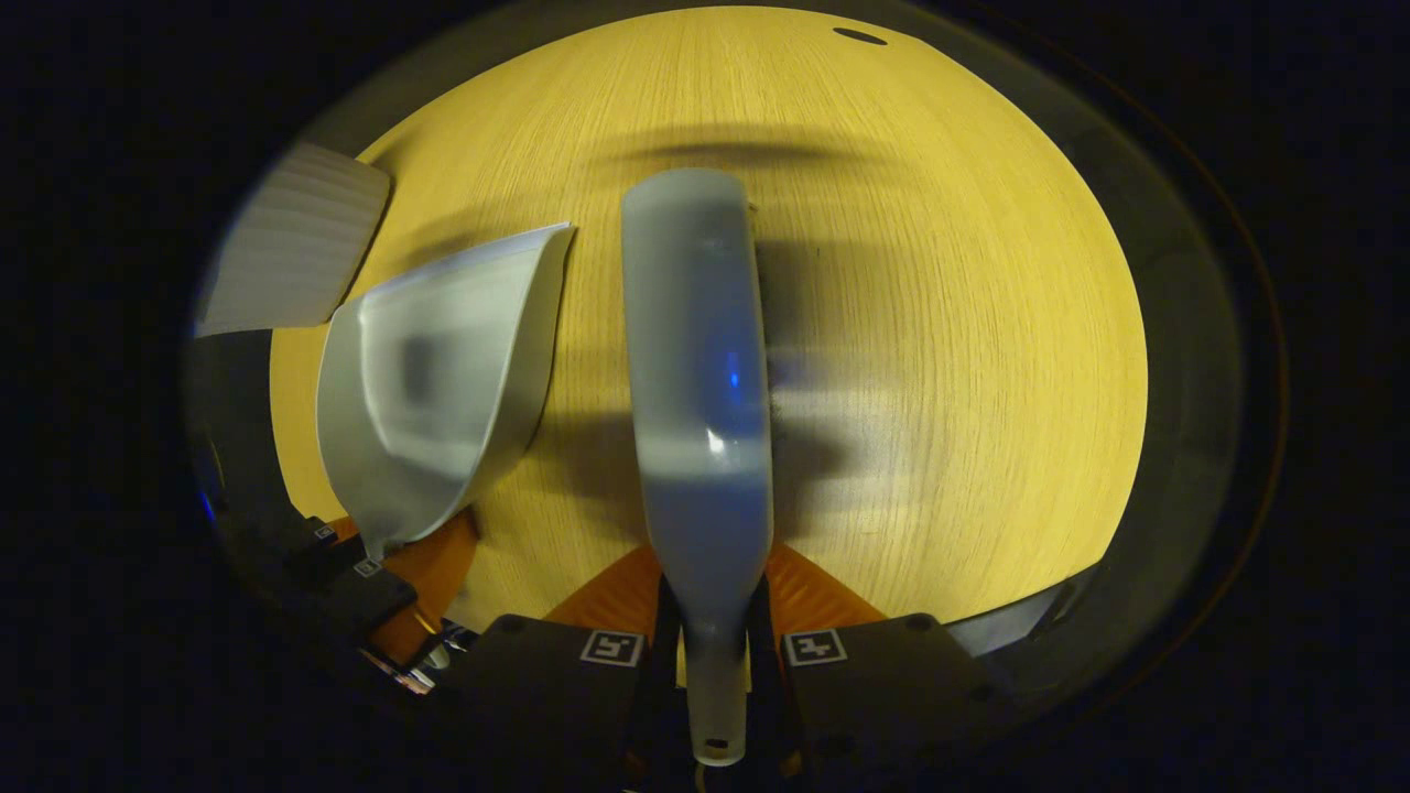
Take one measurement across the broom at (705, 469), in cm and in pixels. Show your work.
Physical size ≈ 3.2 cm
Edge pixels: (641, 474), (772, 464)
Apparent size = √((772 - 641)² + (474 - 464)²) = 131 px
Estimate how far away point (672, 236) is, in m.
0.072
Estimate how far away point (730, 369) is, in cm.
7.9
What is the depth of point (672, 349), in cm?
7.8
